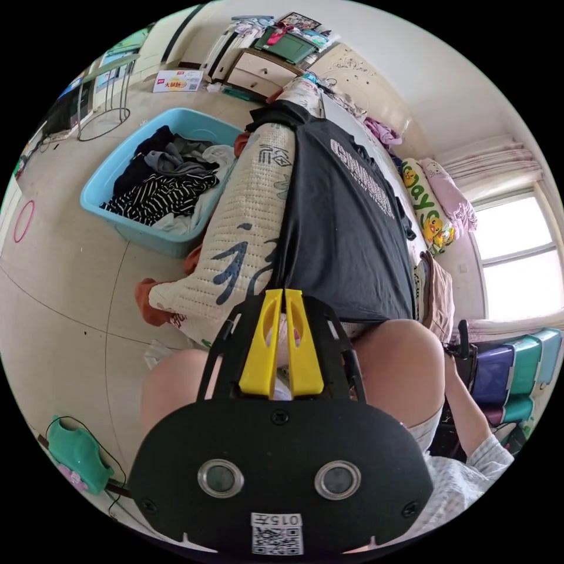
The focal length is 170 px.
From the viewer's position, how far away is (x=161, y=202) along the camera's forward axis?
0.354 m

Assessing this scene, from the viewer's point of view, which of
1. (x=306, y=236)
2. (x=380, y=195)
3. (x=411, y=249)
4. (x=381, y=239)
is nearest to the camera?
(x=306, y=236)

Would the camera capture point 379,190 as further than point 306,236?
Yes

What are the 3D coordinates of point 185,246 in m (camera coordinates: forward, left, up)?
(0.348, 0.234, 0.098)

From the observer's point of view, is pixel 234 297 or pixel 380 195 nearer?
pixel 234 297

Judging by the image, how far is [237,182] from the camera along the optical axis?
0.217 metres

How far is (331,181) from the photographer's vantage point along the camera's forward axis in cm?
27.8

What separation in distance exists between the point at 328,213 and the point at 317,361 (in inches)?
9.42

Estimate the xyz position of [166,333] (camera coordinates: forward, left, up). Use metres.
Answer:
(0.476, 0.408, -0.159)

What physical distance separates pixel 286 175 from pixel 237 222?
126 mm

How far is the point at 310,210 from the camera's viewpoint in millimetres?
227

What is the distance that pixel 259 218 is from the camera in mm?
192

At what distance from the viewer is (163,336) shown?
0.467 metres

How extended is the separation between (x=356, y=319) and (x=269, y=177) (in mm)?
253

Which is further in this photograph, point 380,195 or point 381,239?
point 380,195

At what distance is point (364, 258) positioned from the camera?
279 millimetres

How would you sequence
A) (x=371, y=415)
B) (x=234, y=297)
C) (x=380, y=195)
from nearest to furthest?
1. (x=371, y=415)
2. (x=234, y=297)
3. (x=380, y=195)

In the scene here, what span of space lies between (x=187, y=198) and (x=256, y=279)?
40.1 centimetres

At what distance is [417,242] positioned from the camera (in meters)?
0.771

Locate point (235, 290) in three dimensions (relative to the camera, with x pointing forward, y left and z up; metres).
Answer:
(0.168, 0.050, -0.003)

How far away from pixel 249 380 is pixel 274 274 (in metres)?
0.129

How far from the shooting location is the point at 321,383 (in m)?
0.061

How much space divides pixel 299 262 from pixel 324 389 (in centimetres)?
15.0
